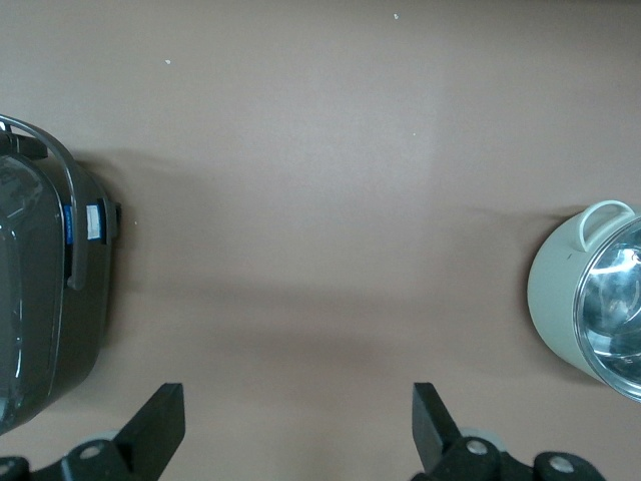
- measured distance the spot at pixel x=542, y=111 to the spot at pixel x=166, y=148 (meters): 0.560
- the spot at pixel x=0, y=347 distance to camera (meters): 0.427
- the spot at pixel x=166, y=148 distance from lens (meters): 0.582
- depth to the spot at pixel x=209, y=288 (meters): 0.602
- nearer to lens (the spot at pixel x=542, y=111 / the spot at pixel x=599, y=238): spot at pixel x=599, y=238
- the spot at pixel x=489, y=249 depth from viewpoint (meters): 0.587
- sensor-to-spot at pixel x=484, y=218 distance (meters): 0.583
